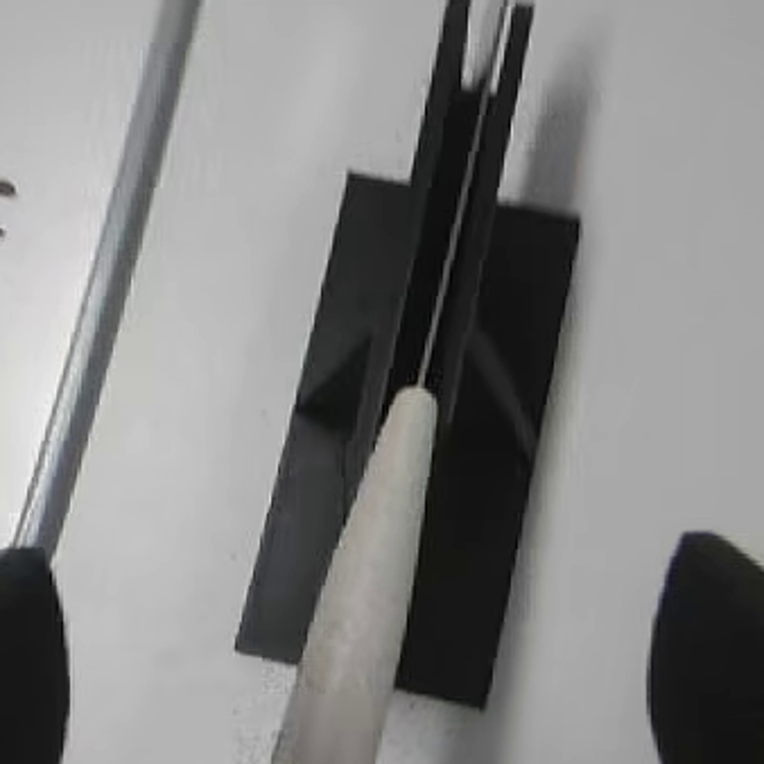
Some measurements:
Does the hand's line of travel pass the spot seen at <346, 645> at a distance of 3.2 cm or less? (Y/N) -> N.
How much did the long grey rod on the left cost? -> I can't tell what the rod cost from a photo.
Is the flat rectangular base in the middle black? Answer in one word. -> Yes
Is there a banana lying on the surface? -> No, there is no banana on the surface.
From the camera, how far is the spot seen at <346, 645> in cm? -> 20.0
